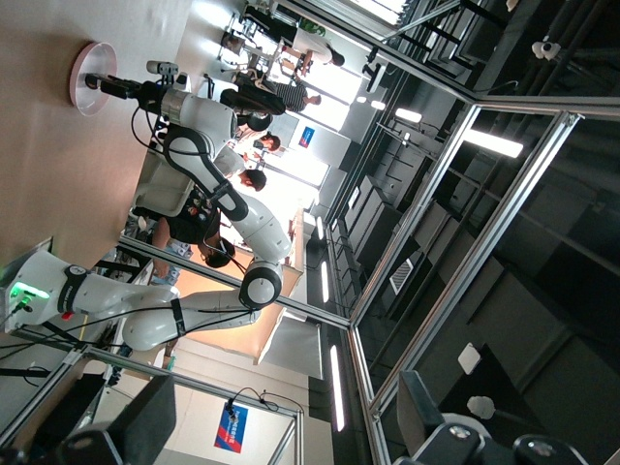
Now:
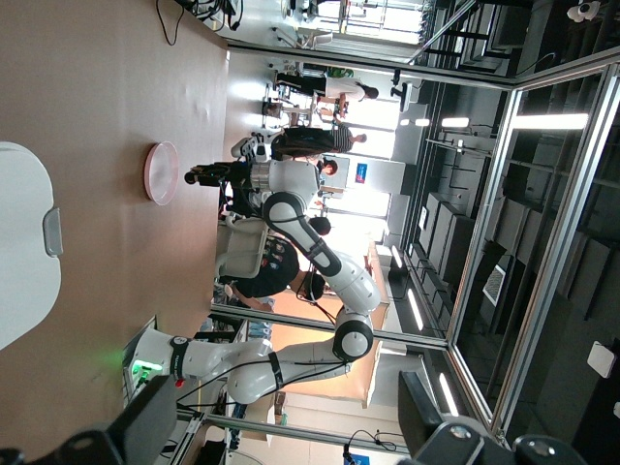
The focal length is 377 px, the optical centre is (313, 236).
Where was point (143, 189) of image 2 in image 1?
[67, 91]
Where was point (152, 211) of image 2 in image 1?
[72, 119]
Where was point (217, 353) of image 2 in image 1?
[118, 292]
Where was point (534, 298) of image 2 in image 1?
[439, 303]
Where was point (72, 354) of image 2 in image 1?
out of view
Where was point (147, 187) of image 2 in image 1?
[72, 90]
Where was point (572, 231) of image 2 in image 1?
[489, 250]
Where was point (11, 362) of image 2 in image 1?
out of view
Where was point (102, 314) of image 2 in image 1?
out of view
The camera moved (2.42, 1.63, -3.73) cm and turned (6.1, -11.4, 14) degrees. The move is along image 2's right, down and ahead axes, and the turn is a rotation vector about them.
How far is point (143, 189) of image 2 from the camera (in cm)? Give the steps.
In image 1: (67, 91)
Lens distortion: small
Corrected for the turn = (67, 91) rotated by (-6.1, 11.4, -14) degrees = (148, 194)
Shift in x = 148 − 143 = 5 px, too small to triangulate
Estimated depth ≈ 100.9 cm
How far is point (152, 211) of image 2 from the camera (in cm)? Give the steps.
In image 1: (72, 119)
Lens distortion: small
Corrected for the turn = (72, 119) rotated by (-6.1, 11.4, -14) degrees = (156, 216)
Shift in y = 216 − 211 = 5 px, too small to triangulate
Estimated depth ≈ 107.8 cm
